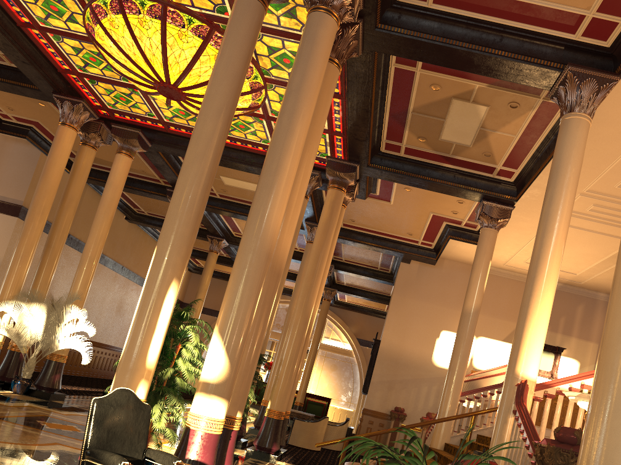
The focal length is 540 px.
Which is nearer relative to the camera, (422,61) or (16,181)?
(422,61)

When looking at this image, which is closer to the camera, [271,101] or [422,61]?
[422,61]

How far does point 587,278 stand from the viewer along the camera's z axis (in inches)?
570

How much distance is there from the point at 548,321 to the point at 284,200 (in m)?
3.30

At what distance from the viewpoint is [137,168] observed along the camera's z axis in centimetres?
1580

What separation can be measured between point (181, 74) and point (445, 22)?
4200 mm

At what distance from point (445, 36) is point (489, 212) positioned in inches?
178

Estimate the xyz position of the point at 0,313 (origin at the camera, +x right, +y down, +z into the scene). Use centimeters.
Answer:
(-584, 156, 1058)

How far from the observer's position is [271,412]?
9.56 metres

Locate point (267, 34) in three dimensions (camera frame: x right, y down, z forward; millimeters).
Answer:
(-628, -2789, 8426)

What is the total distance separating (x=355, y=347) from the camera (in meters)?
26.3

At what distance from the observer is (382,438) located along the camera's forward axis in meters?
14.7

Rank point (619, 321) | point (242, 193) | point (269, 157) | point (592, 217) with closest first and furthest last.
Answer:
point (619, 321) → point (269, 157) → point (592, 217) → point (242, 193)

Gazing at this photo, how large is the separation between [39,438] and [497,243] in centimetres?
1118

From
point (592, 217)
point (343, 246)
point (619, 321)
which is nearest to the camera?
point (619, 321)

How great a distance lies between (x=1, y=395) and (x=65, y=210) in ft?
13.2

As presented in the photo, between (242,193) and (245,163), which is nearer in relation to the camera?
(245,163)

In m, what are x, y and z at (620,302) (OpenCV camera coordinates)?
(1.13, 0.25, 1.85)

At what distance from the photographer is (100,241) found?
11834mm

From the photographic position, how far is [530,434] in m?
4.77

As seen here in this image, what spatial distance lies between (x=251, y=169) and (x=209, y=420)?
8.31 meters

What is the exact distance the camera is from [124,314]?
22.0 meters

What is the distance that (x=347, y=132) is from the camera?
9.87 metres
